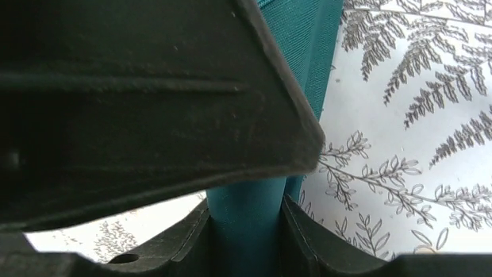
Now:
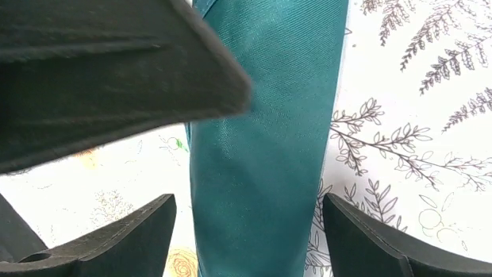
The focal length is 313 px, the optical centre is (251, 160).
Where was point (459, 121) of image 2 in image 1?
[446, 154]
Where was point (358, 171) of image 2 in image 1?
[348, 205]
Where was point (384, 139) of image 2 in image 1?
[372, 172]
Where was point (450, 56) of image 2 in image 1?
[432, 89]
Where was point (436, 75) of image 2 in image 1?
[419, 107]
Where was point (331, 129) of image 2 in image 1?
[319, 162]
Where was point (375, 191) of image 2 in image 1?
[367, 226]
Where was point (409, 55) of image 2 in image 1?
[391, 89]
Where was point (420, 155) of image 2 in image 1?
[409, 190]
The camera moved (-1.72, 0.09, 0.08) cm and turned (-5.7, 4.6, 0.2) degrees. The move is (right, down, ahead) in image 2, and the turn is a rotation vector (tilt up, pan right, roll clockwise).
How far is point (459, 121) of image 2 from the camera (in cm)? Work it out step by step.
Same point in image 1: (446, 154)
Lens distortion: small
Corrected for the turn = (446, 154) rotated by (5.7, -4.6, -0.2) degrees = (414, 123)
Disparity in x = 414 - 459 = -45 px
Pixels from centre = 414 - 251 = 163 px
Depth = (focal length * move right - pixels from centre * move ahead) / disparity = (313 * (-1.72) - 163 * 0.08) / (-45) = (-538.36 - 13.04) / (-45) = -551.4 / (-45) = 12.3 cm
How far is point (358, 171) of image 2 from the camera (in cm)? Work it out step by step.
Same point in image 1: (348, 205)
Lens distortion: small
Corrected for the turn = (348, 205) rotated by (5.7, -4.6, -0.2) degrees = (320, 173)
Disparity in x = 320 - 358 = -38 px
Pixels from centre = 320 - 251 = 69 px
Depth = (focal length * move right - pixels from centre * move ahead) / disparity = (313 * (-1.72) - 69 * 0.08) / (-38) = (-538.36 - 5.52) / (-38) = -543.88 / (-38) = 14.3 cm
